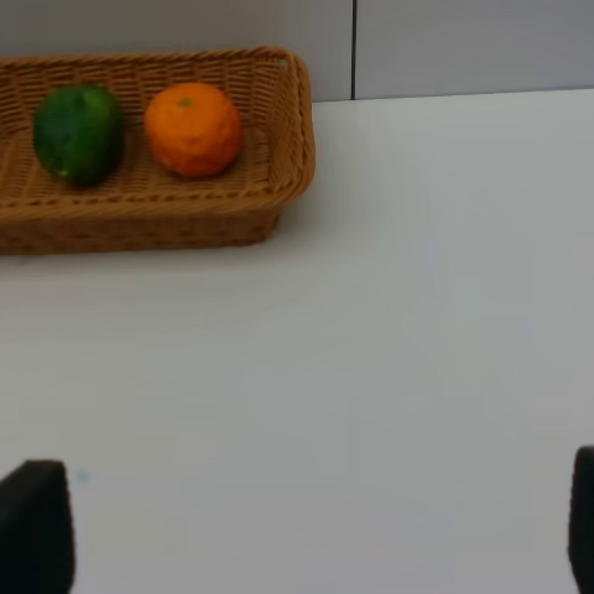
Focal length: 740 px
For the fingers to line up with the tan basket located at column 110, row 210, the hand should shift 12.2 cm left.
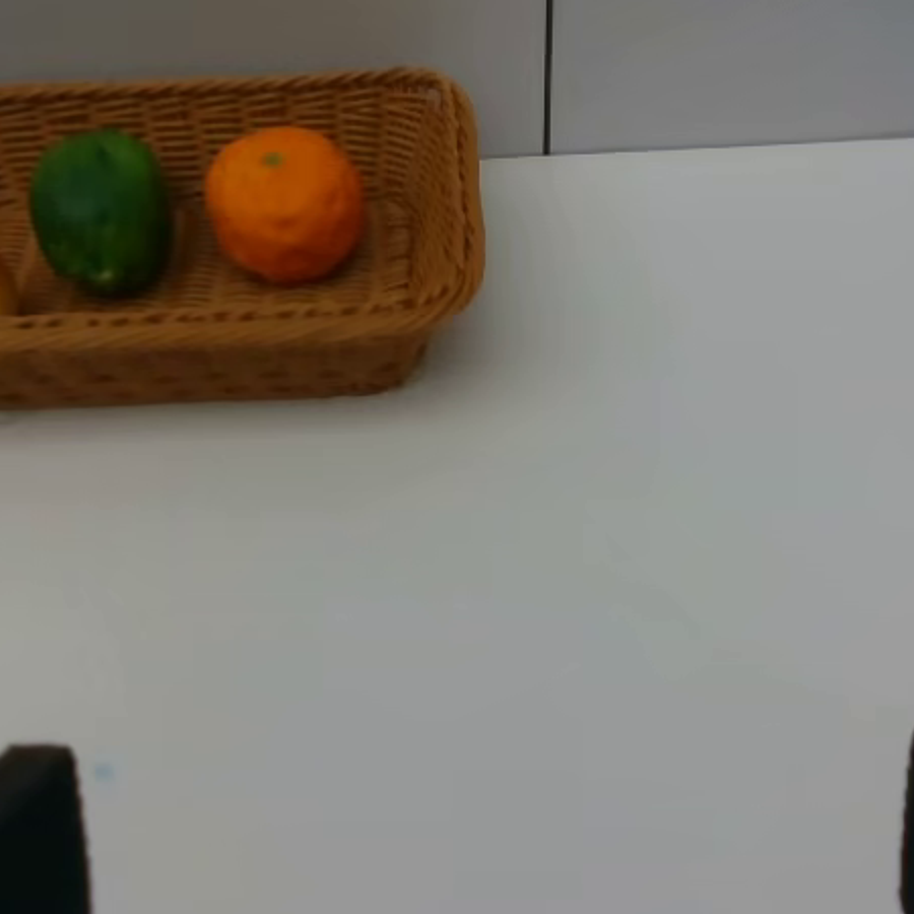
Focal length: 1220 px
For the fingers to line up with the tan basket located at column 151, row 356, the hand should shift 12.7 cm left.
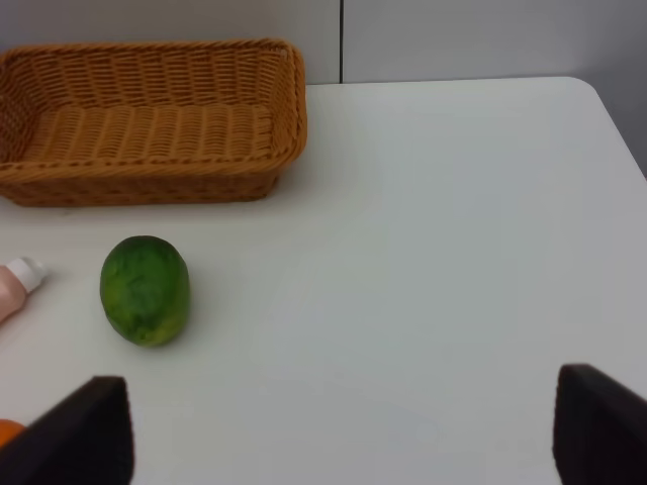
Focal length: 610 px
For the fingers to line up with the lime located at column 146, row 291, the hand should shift 12.3 cm left.
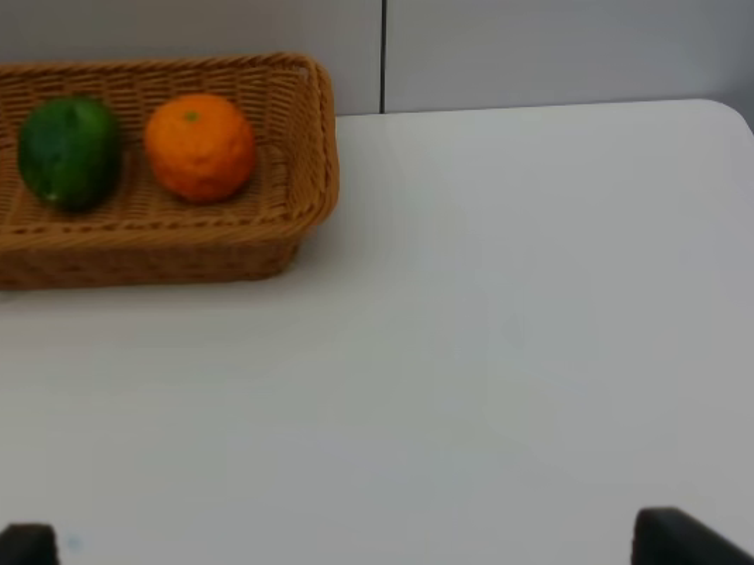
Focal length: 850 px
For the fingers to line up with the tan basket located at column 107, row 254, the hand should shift 12.7 cm left.
